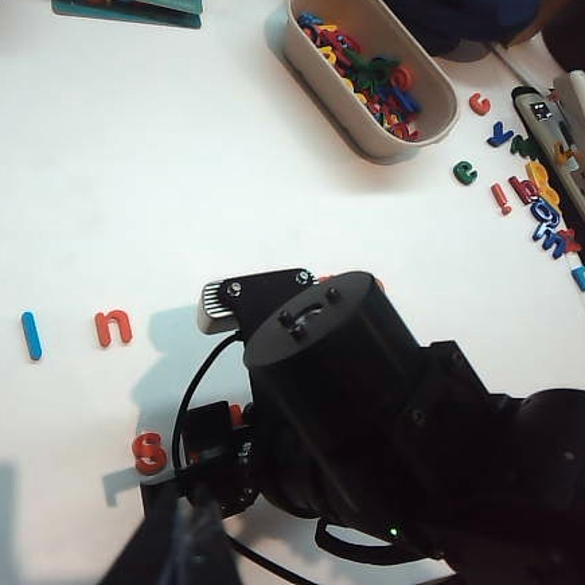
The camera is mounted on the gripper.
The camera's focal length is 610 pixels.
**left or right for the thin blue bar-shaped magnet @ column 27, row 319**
Left.

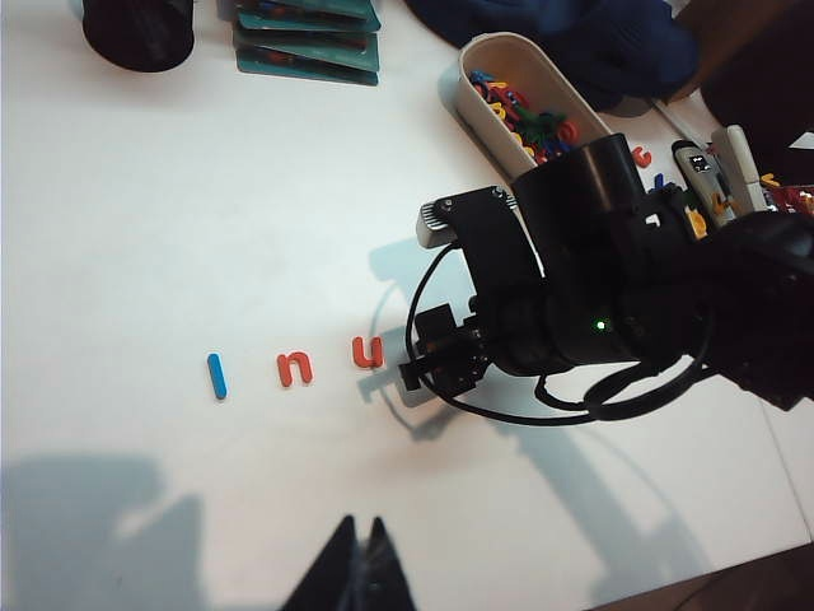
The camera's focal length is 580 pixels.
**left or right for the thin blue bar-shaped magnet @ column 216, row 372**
Left.

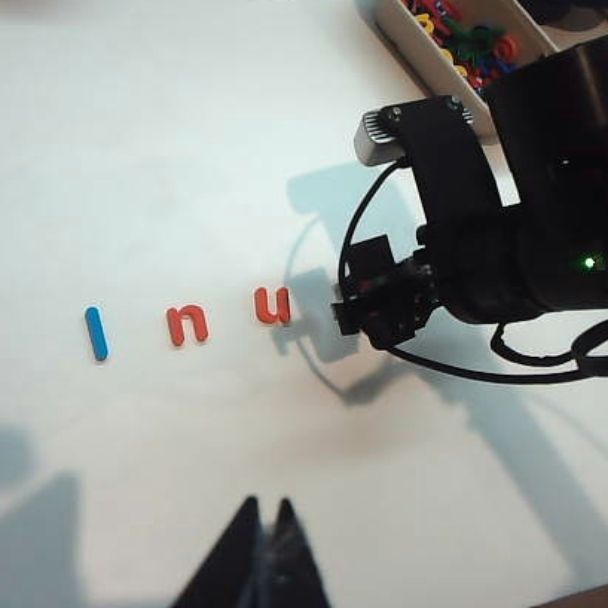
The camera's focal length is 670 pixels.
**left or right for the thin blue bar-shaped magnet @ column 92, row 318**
Left.

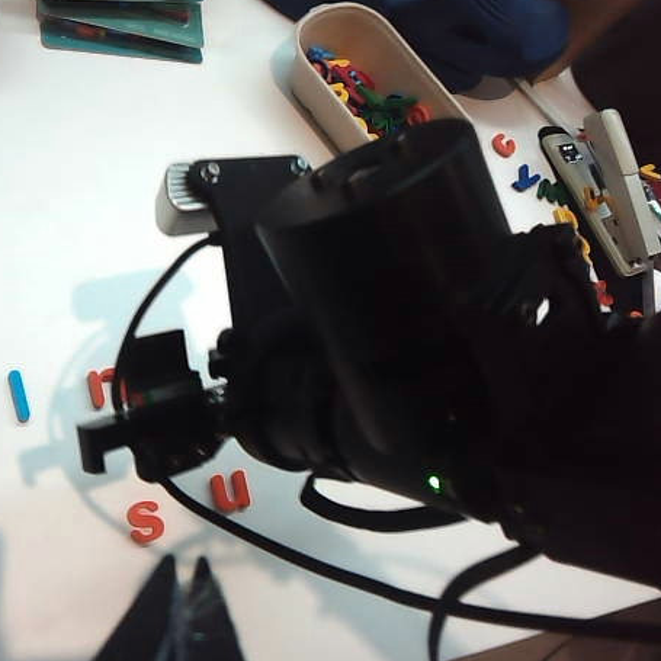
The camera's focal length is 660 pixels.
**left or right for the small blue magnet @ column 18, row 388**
Left.

